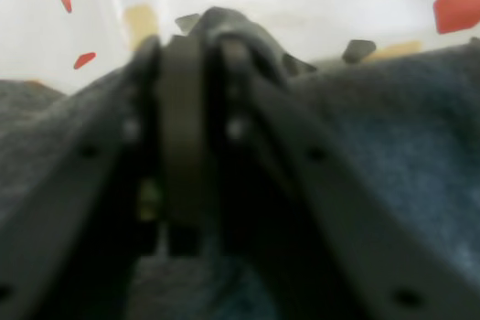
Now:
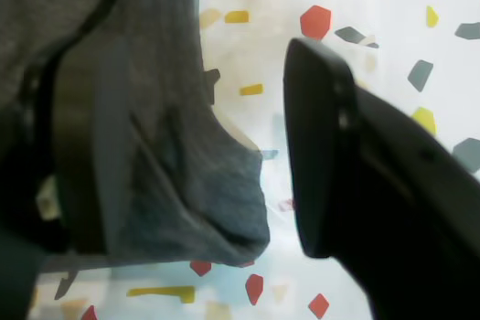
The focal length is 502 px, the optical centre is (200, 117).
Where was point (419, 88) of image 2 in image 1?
out of view
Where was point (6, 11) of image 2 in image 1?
out of view
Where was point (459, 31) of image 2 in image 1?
out of view
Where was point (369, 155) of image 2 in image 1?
on the gripper
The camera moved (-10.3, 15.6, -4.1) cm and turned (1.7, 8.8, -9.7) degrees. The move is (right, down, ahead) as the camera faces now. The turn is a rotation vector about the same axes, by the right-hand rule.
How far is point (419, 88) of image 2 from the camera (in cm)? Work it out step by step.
Match in image 1: out of view, so can't triangulate
Estimated depth ≈ 20.1 cm
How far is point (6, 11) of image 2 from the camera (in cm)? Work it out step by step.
Match in image 1: out of view, so can't triangulate
Estimated depth ≈ 17.5 cm
